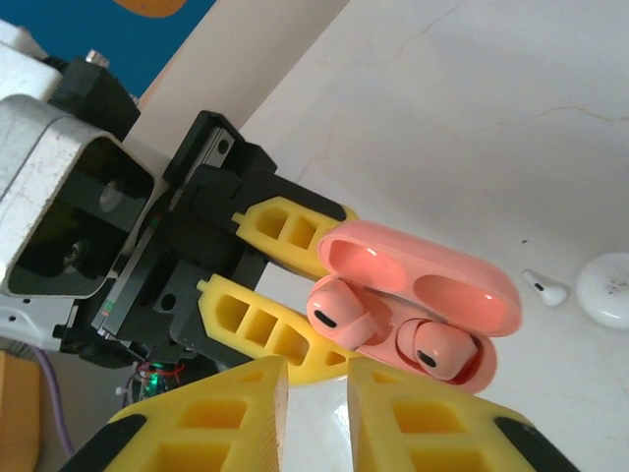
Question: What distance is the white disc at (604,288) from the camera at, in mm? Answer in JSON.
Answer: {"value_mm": 242}

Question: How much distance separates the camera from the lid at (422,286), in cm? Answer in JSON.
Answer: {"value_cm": 10.8}

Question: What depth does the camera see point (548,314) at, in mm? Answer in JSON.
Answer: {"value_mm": 272}

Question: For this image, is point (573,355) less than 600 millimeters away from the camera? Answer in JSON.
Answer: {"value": true}

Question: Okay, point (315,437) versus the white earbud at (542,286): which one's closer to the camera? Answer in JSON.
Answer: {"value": "white earbud at (542,286)"}

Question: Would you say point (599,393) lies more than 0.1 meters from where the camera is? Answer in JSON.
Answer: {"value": true}

